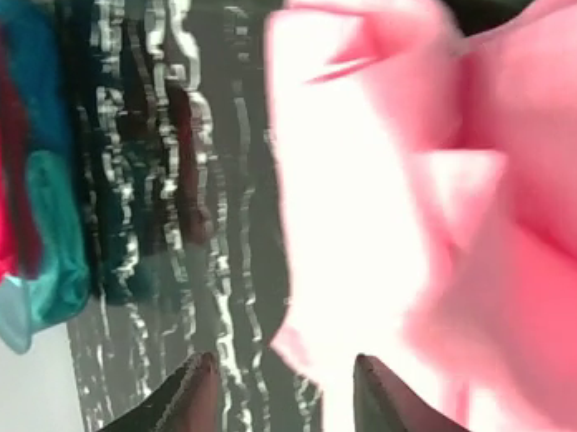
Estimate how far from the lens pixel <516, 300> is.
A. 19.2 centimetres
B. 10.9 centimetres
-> A
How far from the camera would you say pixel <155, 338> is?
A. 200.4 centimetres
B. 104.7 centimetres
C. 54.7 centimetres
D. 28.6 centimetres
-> C
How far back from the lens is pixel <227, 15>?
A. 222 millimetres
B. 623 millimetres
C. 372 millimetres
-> C
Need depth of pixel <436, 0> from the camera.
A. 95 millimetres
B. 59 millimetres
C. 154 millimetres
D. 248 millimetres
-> D
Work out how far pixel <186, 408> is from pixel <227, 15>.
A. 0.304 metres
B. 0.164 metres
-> A
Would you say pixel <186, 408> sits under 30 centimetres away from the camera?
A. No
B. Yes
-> B
